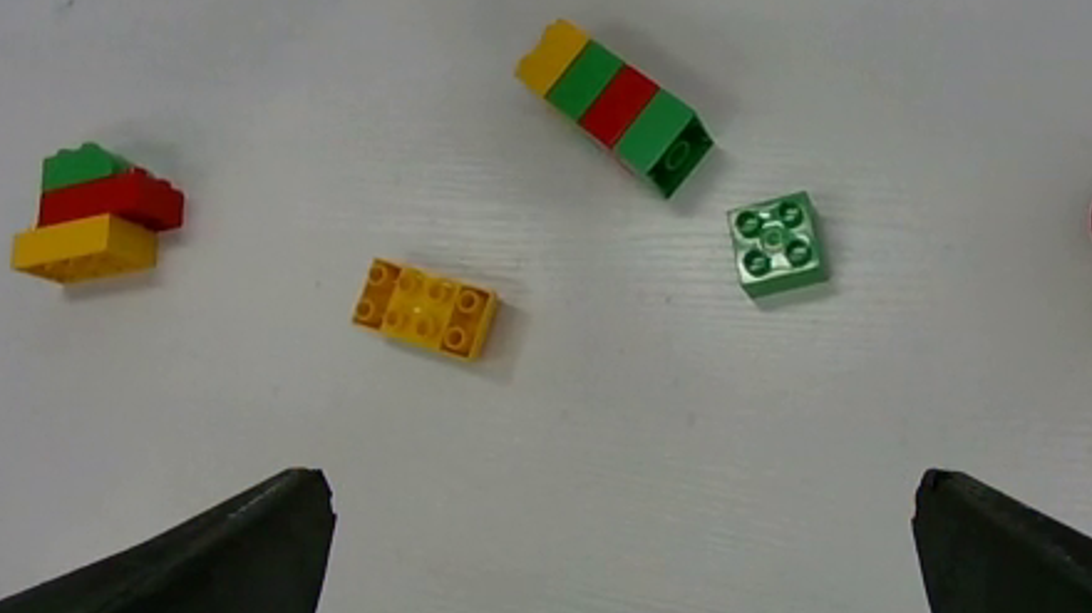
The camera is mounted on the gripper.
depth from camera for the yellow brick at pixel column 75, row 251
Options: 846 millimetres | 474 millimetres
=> 474 millimetres
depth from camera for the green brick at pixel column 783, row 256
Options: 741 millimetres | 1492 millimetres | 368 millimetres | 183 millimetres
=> 368 millimetres
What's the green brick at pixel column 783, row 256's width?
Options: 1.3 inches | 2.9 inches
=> 1.3 inches
